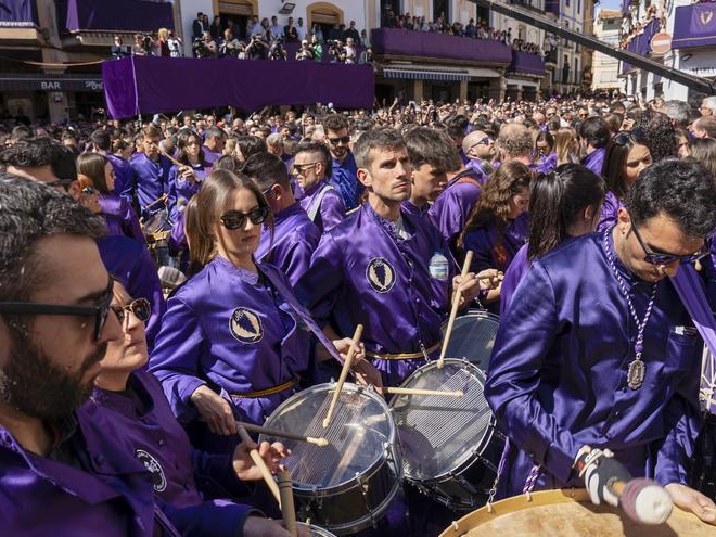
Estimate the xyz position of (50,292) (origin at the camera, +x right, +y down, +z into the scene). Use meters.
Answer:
(-0.61, 0.05, 1.22)

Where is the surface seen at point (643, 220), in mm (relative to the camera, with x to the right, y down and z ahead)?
(1030, -172, 2228)

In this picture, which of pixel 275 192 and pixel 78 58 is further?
pixel 78 58

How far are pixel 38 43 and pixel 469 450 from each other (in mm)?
25281

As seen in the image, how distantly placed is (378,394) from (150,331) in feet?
4.27

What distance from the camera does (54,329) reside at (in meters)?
1.23

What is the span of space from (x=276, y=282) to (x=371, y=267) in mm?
686

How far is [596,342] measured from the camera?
7.34ft

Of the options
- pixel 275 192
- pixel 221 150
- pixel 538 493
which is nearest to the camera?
pixel 538 493

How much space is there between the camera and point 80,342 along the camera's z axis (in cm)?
129

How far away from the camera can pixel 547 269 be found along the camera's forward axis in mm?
2291

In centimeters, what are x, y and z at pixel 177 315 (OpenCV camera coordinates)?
(-83, 21, 284)

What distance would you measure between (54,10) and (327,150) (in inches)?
859

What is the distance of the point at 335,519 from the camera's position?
8.14 ft

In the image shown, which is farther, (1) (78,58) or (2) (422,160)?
(1) (78,58)

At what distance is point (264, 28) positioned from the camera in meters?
26.6

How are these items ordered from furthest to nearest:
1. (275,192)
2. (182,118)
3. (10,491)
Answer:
(182,118), (275,192), (10,491)

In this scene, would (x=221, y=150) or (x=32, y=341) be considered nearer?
(x=32, y=341)

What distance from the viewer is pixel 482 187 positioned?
193 inches

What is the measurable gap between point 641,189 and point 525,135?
456cm

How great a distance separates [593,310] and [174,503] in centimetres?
161

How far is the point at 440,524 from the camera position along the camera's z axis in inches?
129

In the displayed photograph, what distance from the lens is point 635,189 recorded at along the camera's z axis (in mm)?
2289
